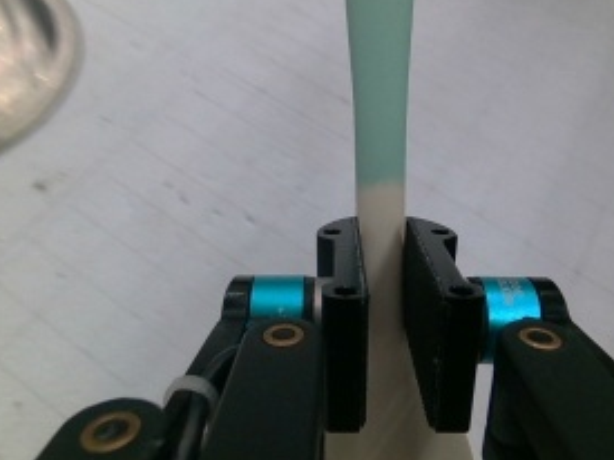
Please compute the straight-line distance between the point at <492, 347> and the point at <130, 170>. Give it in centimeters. 18.2 cm.
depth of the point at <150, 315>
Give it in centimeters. 18.5 cm.
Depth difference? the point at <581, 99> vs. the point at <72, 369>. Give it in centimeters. 7.6 cm.
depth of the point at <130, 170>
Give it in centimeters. 21.6 cm.
